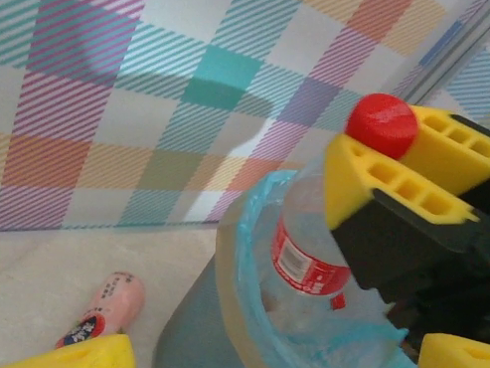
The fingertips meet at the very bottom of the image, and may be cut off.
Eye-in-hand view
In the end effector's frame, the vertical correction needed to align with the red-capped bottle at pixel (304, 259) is 0.054 m down.
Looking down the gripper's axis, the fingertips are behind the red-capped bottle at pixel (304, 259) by 0.122 m.
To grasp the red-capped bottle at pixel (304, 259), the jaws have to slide right.
